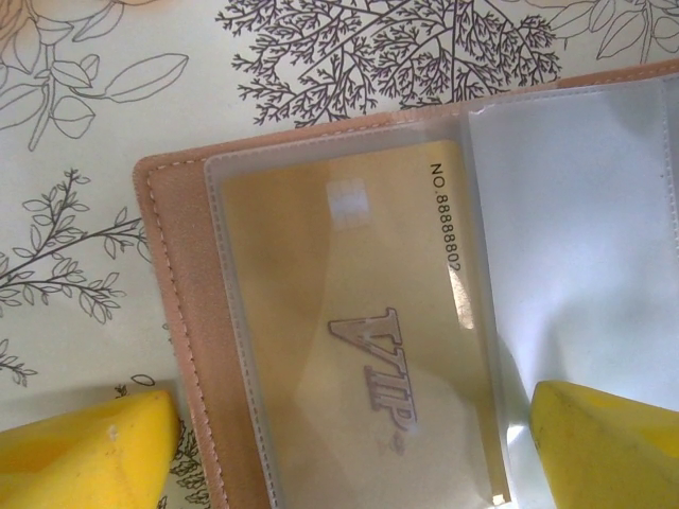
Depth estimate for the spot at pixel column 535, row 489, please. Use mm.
101
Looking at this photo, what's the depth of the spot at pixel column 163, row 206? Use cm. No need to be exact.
10
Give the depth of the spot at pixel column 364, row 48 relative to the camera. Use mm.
101
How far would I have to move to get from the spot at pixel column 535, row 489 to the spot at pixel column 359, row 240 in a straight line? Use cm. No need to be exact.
8
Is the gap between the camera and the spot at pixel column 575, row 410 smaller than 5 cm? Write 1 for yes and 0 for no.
0
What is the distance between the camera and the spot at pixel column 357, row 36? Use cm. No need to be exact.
10
